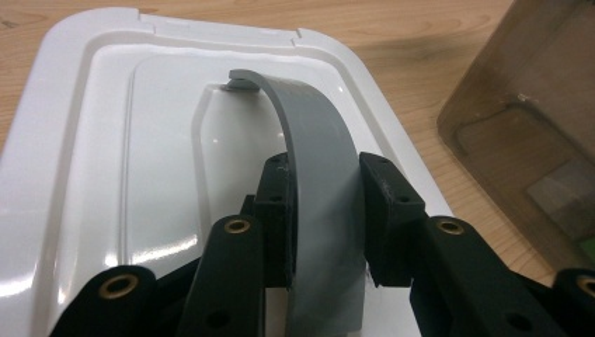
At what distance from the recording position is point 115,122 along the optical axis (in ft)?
0.442

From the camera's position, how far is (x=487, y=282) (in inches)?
2.10

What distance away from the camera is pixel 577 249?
17.4cm

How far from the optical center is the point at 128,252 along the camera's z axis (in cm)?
10.0

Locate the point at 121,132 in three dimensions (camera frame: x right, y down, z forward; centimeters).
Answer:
(-7.7, -1.6, 13.2)

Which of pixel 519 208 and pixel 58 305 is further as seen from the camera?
pixel 519 208

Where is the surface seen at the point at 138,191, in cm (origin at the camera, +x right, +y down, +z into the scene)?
(-5.9, 0.8, 11.2)

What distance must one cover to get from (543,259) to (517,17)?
13.9 centimetres

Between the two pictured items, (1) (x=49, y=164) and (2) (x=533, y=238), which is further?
(2) (x=533, y=238)

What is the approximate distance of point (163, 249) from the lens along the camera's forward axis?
10.2 cm

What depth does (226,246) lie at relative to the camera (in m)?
0.062

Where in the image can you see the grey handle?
(319, 190)

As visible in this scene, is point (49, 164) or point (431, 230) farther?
point (49, 164)

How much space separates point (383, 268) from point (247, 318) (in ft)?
0.132

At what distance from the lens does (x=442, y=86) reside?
0.255m

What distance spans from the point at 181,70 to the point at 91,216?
0.320 ft

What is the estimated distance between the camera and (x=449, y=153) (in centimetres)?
21.4

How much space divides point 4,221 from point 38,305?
0.092 ft
